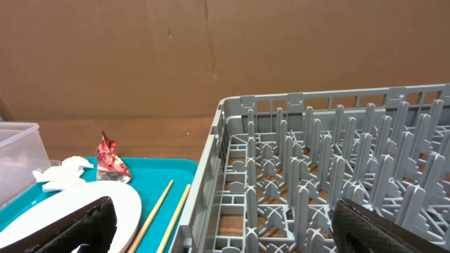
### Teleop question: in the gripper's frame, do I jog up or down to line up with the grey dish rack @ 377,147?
down

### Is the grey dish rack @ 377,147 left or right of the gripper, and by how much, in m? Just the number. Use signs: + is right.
0.259

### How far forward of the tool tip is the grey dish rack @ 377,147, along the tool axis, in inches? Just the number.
10.3

